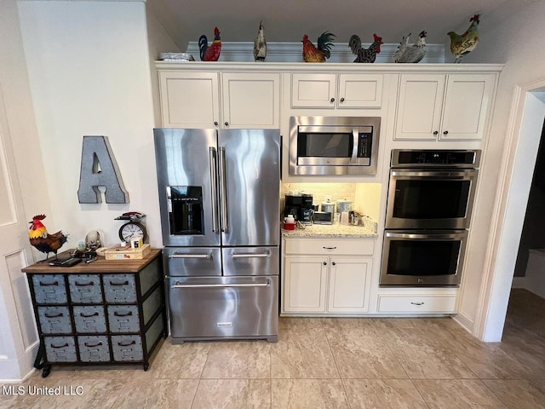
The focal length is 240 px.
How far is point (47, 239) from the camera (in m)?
1.698
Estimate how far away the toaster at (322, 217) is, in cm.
252.3
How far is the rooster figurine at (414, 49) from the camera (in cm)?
203.3
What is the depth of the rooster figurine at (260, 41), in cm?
207.6
